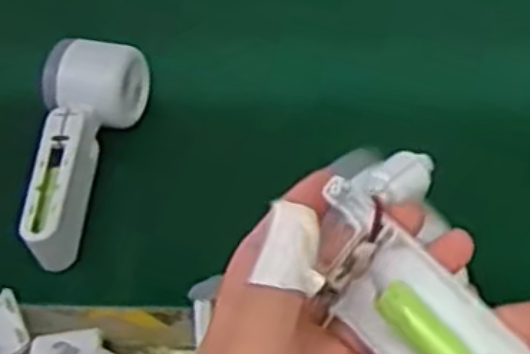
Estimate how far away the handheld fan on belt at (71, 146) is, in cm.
60.8
